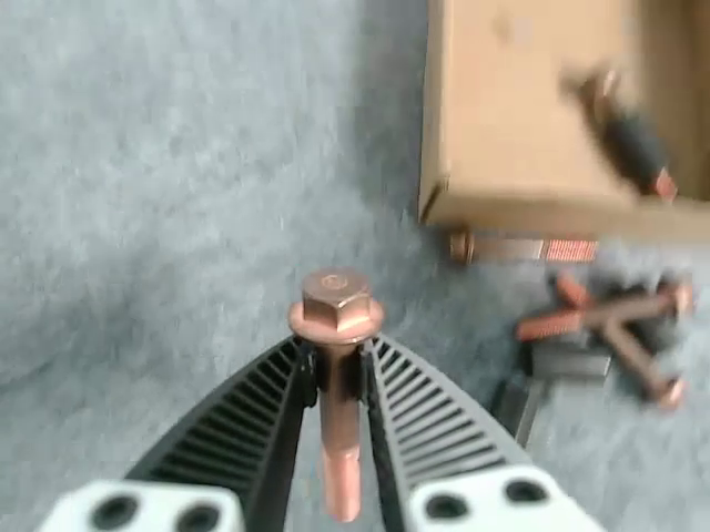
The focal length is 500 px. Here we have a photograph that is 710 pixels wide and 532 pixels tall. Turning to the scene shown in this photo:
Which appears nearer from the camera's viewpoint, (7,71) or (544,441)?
(544,441)

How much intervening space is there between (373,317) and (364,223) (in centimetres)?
13.1

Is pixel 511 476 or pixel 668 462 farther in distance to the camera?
pixel 668 462

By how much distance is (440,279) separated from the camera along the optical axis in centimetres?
24.0

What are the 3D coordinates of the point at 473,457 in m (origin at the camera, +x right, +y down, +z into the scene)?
(0.020, 0.032, 0.083)

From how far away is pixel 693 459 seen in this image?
22.2 centimetres

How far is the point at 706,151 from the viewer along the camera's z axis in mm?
256

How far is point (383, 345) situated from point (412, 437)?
33mm

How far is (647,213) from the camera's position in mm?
206

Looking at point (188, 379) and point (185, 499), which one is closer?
point (185, 499)

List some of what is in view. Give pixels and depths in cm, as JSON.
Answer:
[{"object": "single bolt", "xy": [521, 248], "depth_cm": 23.9}, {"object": "copper bolt", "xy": [335, 307], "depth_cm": 11.3}, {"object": "grey counter", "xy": [166, 166], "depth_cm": 25.3}, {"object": "cardboard box", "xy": [521, 100], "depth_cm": 26.2}]

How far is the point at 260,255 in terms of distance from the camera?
242mm

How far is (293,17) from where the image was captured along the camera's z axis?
274 millimetres

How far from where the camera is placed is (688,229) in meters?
0.223

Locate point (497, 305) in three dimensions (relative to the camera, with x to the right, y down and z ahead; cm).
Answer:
(6.8, 1.8, 23.8)

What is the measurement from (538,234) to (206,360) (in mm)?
168

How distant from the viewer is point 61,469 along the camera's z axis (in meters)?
0.216
